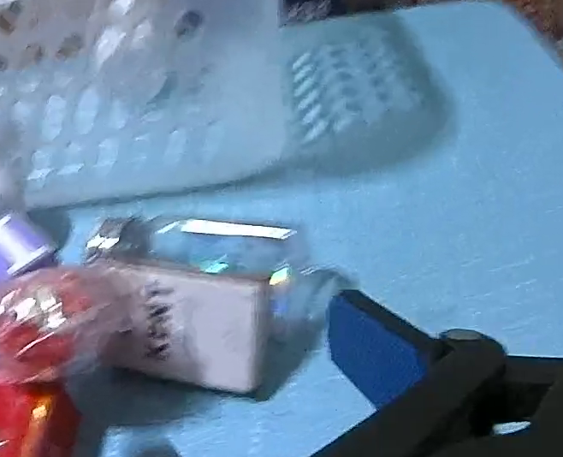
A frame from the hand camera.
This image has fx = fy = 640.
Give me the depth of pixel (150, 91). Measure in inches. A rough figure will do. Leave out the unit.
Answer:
10
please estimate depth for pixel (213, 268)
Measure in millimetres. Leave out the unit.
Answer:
212
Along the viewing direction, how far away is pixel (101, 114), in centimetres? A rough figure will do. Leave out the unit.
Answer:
26
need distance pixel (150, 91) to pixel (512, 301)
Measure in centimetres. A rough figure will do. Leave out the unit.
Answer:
16
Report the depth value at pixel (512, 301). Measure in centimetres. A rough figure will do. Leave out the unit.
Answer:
22
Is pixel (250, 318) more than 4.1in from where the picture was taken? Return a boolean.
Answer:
True
